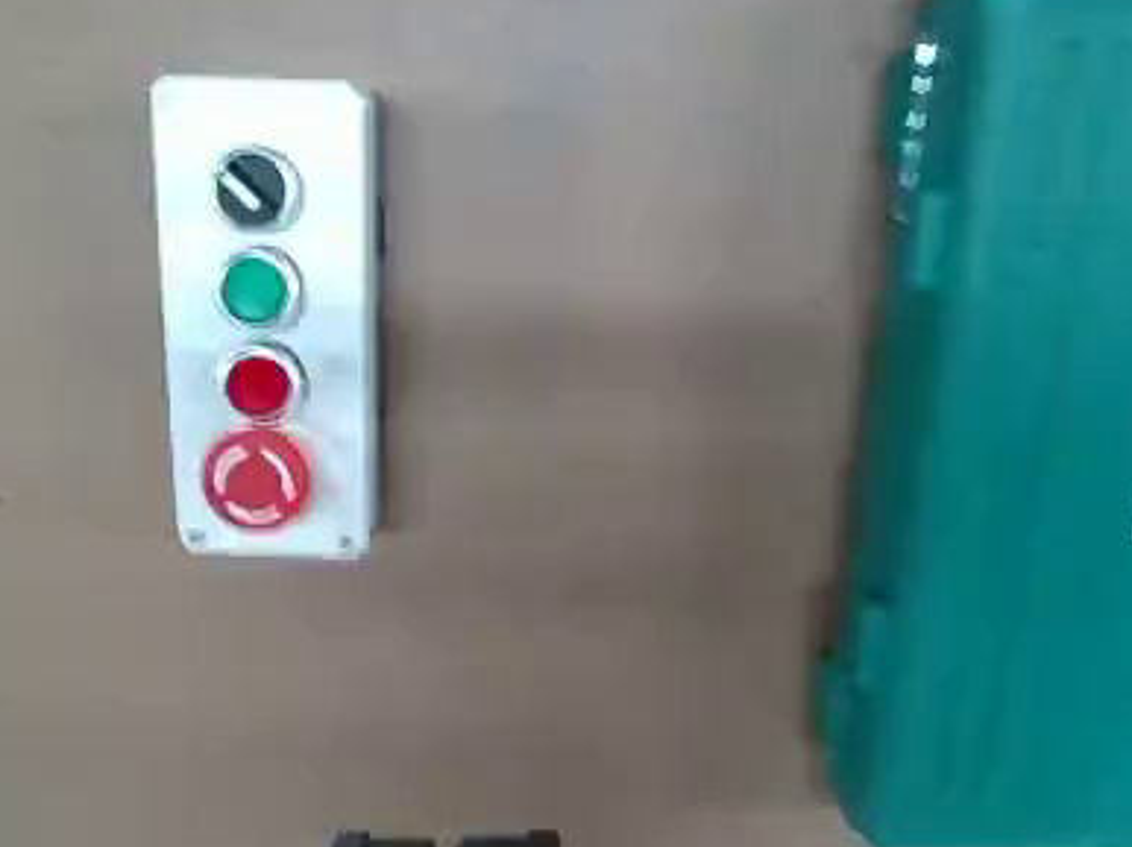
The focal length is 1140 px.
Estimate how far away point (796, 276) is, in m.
0.461
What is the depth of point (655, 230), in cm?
45.5
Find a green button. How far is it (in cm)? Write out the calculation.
Pixel: (259, 282)
Edges: (221, 290), (294, 290)
Size in the image = 294 - 221 = 73 px
Real size ≈ 2.5 cm
Depth = focal length * real size / size in the image = 1140 * 2.5 / 73 = 39.0 cm
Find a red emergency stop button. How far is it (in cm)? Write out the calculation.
Pixel: (259, 482)
Edges: (203, 479), (309, 479)
Size in the image = 309 - 203 = 106 px
Real size ≈ 3.7 cm
Depth = focal length * real size / size in the image = 1140 * 3.7 / 106 = 39.8 cm
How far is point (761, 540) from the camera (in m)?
0.499
